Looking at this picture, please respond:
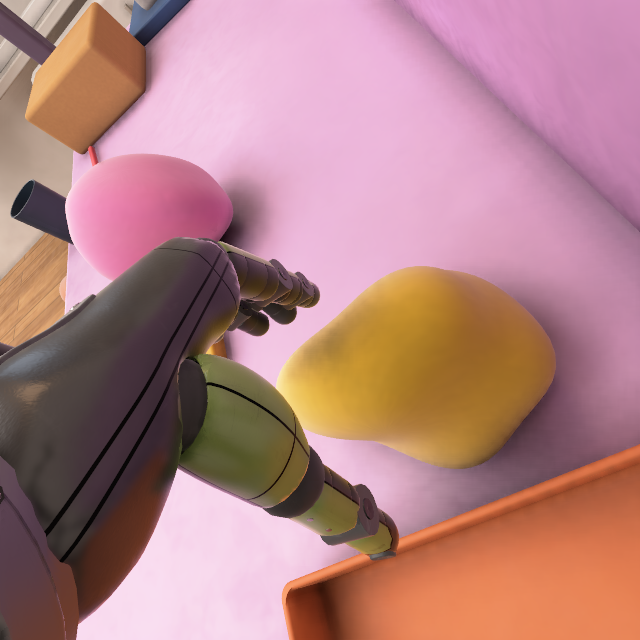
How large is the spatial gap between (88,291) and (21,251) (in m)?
3.36

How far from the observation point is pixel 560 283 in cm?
28.1

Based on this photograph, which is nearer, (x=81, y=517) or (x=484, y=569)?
(x=81, y=517)

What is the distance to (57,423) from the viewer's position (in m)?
0.07

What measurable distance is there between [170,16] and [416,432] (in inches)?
40.42

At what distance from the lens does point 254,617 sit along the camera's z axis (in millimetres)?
324

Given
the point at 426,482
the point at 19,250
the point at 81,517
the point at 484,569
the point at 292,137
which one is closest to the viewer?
the point at 81,517

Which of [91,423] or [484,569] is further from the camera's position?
[484,569]

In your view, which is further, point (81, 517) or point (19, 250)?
point (19, 250)

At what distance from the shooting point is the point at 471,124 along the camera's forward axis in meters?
0.36

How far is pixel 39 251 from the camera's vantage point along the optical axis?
3.20m

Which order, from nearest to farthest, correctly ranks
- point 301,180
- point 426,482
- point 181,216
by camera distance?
point 426,482 → point 181,216 → point 301,180

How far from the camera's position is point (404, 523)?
28.6 centimetres

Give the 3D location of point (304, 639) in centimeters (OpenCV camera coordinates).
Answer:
(-1.0, 19.9, 26.2)

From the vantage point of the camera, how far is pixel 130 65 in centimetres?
81.5

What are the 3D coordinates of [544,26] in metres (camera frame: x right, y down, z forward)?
(0.116, -0.152, 0.217)

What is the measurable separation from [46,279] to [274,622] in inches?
128.24

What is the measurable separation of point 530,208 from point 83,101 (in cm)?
86.6

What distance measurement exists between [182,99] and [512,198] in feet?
2.05

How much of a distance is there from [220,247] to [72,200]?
0.35 m

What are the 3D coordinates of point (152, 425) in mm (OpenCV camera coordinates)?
(-32, 20, 79)

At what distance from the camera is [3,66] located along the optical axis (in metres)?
2.25

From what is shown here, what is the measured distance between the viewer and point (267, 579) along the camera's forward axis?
1.080 ft
